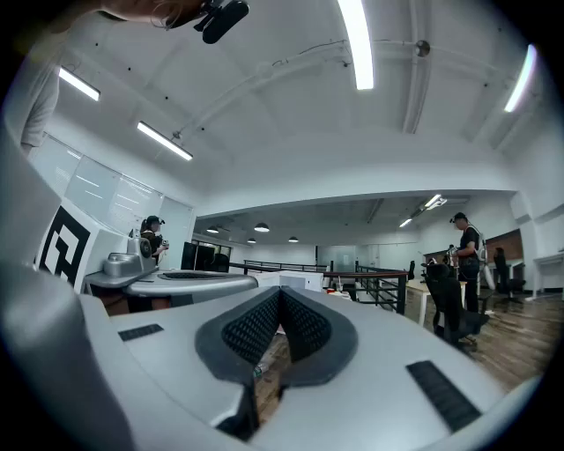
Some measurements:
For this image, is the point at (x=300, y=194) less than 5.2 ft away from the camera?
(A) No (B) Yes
A
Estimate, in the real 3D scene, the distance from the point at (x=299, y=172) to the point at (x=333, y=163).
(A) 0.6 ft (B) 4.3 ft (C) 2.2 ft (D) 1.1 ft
C
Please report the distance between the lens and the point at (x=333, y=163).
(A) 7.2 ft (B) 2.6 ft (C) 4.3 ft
A
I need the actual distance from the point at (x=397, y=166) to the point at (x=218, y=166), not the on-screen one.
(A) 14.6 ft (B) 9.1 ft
A
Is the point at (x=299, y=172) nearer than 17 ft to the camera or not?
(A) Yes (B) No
A
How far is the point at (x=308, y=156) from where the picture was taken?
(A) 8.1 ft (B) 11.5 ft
A
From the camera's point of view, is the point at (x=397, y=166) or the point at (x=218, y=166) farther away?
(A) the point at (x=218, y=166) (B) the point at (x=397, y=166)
A
